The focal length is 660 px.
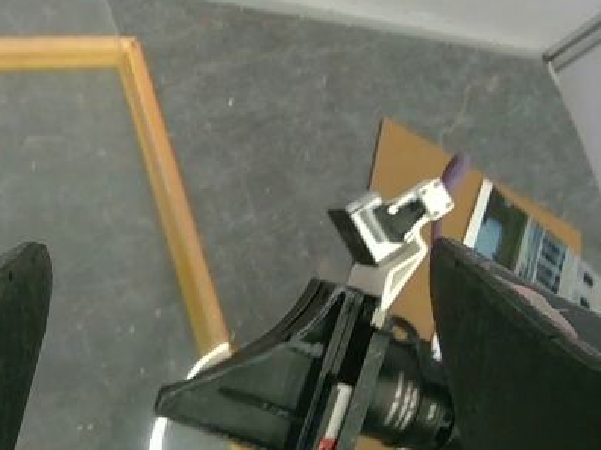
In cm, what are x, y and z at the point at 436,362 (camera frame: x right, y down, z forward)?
(7.6, 7.8, 38.7)

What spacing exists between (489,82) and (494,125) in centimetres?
6.7

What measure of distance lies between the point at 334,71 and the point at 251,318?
1.015 ft

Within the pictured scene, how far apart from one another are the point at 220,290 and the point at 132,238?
87 mm

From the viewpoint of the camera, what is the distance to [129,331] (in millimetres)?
510

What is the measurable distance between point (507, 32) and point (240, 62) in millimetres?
437

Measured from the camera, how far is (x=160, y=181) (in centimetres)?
56.1

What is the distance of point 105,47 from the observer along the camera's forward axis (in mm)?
573

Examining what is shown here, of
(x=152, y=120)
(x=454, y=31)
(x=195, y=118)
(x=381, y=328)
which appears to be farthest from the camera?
(x=454, y=31)

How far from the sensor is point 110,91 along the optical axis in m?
0.575

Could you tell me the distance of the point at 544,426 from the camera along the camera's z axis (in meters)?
0.098

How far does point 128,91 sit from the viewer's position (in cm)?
58.1

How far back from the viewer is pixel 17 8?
0.556 meters

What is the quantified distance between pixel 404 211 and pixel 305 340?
9.1 centimetres

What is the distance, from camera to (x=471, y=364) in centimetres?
12.6

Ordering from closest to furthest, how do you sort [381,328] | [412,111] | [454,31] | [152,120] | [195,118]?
1. [381,328]
2. [152,120]
3. [195,118]
4. [412,111]
5. [454,31]

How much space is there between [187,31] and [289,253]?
9.74 inches

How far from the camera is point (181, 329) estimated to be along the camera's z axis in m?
0.533

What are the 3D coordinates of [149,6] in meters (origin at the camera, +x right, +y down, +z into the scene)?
(-0.151, -0.218, 0.631)

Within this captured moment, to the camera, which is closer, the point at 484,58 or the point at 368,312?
the point at 368,312

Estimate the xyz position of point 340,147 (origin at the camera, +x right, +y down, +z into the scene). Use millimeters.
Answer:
(41, -82, 694)

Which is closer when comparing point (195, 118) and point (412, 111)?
point (195, 118)
